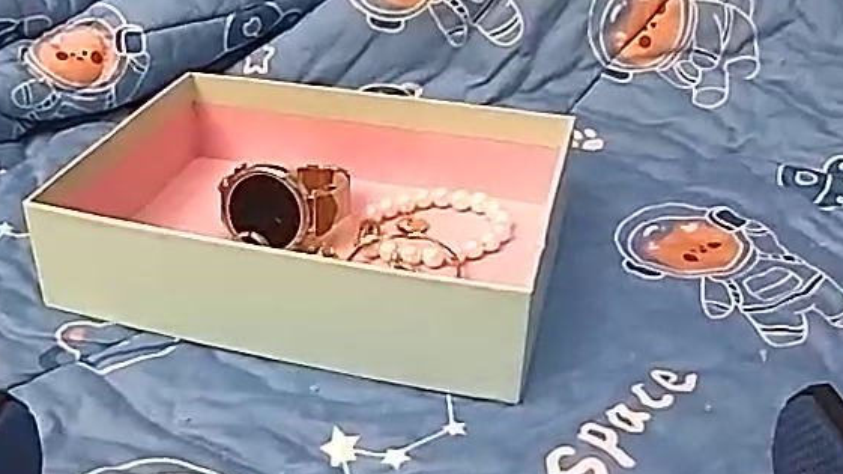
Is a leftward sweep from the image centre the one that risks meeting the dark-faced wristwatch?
Yes
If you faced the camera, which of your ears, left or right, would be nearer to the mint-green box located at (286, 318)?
Right
